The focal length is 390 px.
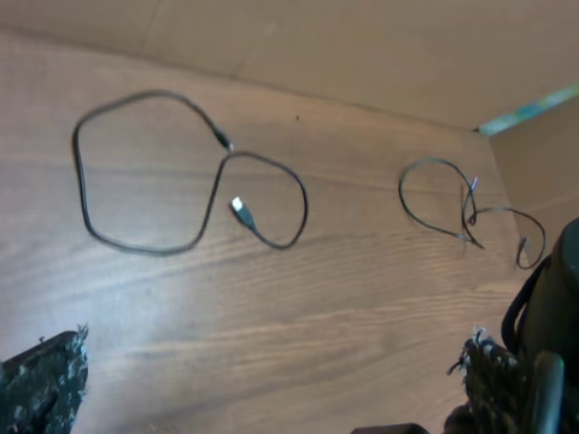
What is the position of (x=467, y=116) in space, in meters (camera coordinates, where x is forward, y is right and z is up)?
(0.904, 0.408, 0.231)

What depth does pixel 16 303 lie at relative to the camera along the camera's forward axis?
14.80 inches

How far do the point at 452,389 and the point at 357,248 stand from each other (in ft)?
0.981

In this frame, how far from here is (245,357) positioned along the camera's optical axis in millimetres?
488

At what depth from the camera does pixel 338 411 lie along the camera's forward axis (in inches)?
21.23

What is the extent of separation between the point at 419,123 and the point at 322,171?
340 millimetres

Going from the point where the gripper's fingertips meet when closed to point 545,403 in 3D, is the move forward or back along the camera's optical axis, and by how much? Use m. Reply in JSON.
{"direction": "back", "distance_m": 0.026}

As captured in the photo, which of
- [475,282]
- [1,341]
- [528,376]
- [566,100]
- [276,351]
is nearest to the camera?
[528,376]

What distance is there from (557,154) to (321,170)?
621 millimetres

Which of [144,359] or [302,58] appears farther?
[302,58]

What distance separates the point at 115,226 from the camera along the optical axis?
450 millimetres

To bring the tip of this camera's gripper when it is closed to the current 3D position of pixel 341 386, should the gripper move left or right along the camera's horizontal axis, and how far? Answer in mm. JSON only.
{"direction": "right", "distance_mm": 77}

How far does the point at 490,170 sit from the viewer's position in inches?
38.87

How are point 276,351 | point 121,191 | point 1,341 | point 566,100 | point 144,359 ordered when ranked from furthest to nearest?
point 566,100
point 276,351
point 121,191
point 144,359
point 1,341

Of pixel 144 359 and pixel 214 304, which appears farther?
pixel 214 304

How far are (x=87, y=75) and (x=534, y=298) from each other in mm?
526

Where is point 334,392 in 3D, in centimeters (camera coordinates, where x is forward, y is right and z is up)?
(54.5, 6.3, -24.4)

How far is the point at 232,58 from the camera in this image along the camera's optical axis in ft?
1.875

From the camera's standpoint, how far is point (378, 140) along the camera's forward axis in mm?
772

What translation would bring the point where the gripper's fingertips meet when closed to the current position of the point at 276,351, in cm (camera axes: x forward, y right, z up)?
(42.0, -1.4, -14.3)

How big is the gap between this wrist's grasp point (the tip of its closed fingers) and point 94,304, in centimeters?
38.4

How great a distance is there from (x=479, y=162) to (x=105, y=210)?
0.865 metres

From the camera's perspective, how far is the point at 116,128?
0.485m

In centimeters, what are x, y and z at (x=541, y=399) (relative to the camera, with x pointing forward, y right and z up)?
(7.1, 4.5, -3.3)

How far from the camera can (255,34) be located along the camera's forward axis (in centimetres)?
53.5

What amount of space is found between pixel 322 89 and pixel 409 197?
0.267 m
